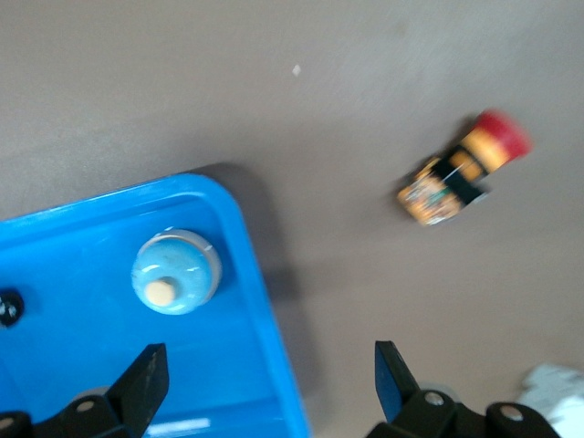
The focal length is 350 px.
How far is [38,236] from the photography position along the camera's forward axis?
28.4 cm

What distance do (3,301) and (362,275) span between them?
29.2 centimetres

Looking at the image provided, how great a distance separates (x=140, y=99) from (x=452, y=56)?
215 mm

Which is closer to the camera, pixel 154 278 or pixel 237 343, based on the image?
pixel 154 278

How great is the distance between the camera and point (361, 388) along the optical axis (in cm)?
31.0

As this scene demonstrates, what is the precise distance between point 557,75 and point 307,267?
0.21 meters

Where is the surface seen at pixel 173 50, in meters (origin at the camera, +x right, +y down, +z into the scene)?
(-0.082, -0.116, 0.240)

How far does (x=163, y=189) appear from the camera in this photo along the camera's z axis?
23.4cm

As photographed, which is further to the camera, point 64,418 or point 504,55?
point 504,55

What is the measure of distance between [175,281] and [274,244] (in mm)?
77

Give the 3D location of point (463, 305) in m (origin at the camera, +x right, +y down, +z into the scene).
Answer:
(0.134, 0.068, 0.279)

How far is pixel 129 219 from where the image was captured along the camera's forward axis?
276mm

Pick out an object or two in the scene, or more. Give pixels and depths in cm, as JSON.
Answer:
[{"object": "bell", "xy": [175, 271], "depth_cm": 24.8}, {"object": "orange-and-red push button", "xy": [461, 173], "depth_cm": 22.2}]

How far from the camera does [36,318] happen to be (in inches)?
12.18

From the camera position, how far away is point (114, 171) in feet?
0.88

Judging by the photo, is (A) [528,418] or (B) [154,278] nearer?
(A) [528,418]

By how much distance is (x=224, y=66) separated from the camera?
24.0 cm

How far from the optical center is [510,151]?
21.2 centimetres
